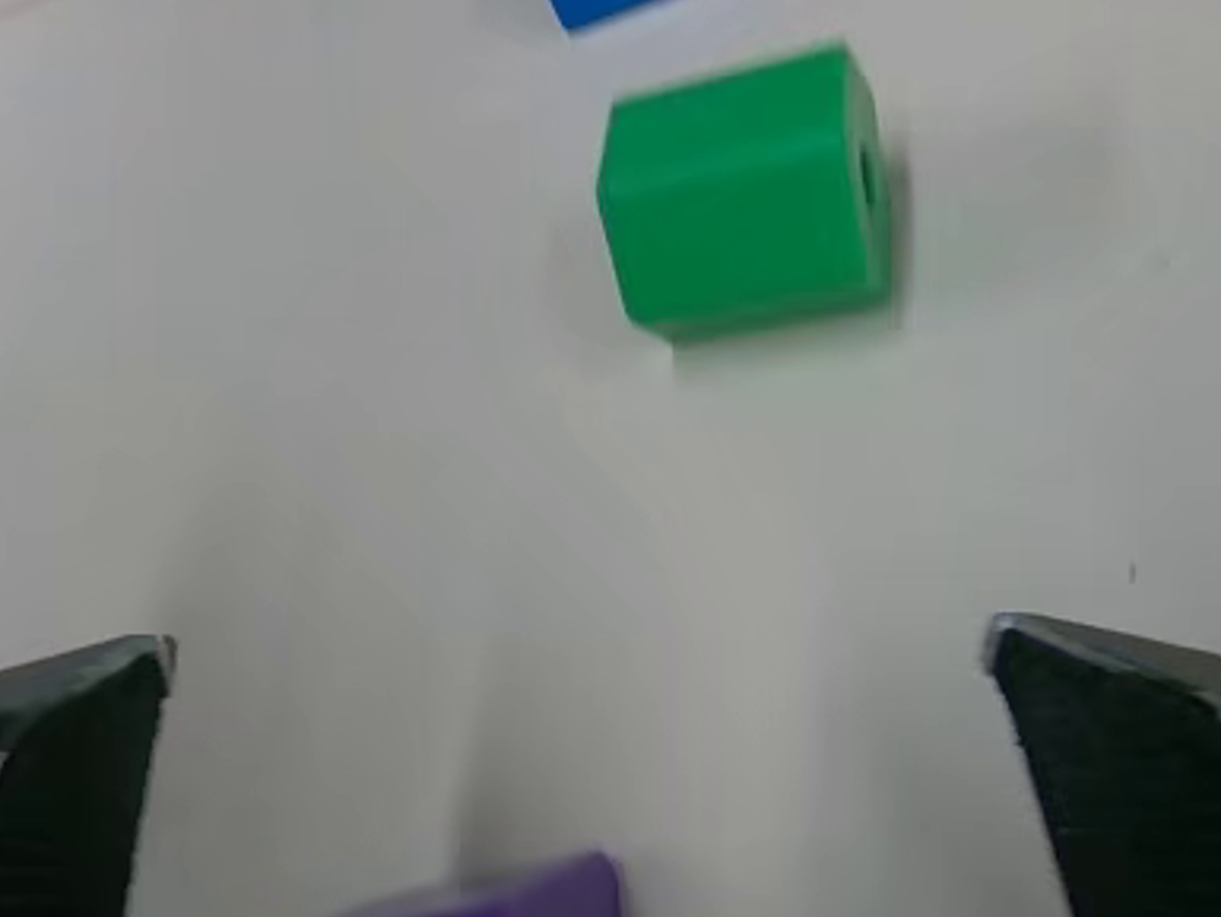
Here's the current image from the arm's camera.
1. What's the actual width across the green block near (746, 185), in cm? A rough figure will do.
Close to 4 cm.
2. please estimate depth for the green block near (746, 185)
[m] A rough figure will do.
Roughly 0.15 m.
